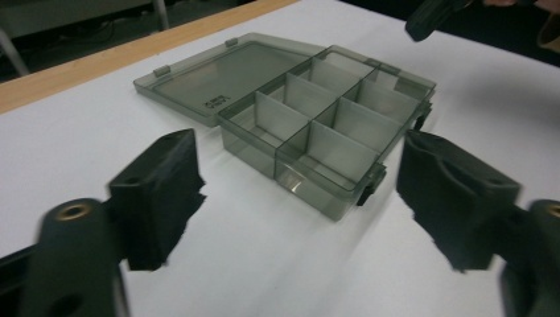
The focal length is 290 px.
Question: Is the surface at column 45, row 86 in front of the box at column 330, row 141, as seen from the camera? (yes/no)
Answer: No.

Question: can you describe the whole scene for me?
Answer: an open, divided organizer box is lying on a white surface with its lid folded back flat, and its compartments look empty. black gripper fingers reach in from the left and right, and there's another dark object near a hand at the top right. a strip of wood runs along the edge behind the white surface, with a dark area beyond it.

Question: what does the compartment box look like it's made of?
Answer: it looks like translucent grey plastic.

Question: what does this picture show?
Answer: a see-through grey compartment box sits open on a white table, with dark gripper fingers on either side in the foreground.

Question: From where this photo was taken, how far away is the surface at column 87, row 82? Answer in a sentence.
Answer: Along the camera's viewing axis, the surface at column 87, row 82 is 0.333 m out.

Question: i need the depth for the surface at column 326, row 227
Answer in a sentence.
Answer: The range from the camera to the surface at column 326, row 227 is 0.222 m.

